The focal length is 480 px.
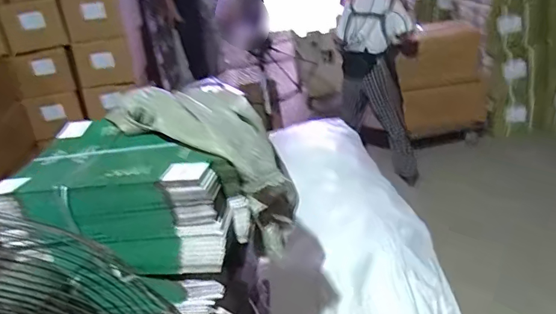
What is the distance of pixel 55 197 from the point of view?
3.317 feet

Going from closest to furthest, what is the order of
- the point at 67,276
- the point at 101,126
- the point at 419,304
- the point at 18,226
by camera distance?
the point at 18,226
the point at 67,276
the point at 101,126
the point at 419,304

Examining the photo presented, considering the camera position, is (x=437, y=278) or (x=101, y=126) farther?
(x=437, y=278)

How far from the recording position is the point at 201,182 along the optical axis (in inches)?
38.96

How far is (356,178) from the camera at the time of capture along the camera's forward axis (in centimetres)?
231.1

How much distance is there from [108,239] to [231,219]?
27.6cm

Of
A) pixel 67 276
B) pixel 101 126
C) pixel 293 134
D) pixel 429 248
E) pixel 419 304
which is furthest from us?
pixel 293 134

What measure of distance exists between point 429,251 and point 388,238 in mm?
186

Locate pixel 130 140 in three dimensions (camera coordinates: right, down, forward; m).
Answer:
(-0.393, -0.043, 1.270)

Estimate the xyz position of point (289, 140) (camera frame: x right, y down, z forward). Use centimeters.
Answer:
(6.4, -9.7, 273.9)

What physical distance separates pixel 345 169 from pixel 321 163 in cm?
14.2

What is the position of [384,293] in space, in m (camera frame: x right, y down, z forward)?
(0.382, 0.492, 1.719)

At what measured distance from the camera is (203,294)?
107.5 centimetres

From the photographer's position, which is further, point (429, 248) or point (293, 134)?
point (293, 134)

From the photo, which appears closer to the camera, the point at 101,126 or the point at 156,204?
the point at 156,204

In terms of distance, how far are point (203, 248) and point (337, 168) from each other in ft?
4.758

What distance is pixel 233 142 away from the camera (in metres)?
1.100

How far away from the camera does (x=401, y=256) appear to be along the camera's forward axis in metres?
1.858

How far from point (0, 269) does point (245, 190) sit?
50.7cm

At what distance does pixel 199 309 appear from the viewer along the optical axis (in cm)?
108.4

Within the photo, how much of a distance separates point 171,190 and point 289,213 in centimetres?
44.5

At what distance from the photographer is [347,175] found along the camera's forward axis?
235.6cm

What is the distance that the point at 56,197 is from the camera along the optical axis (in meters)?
1.010
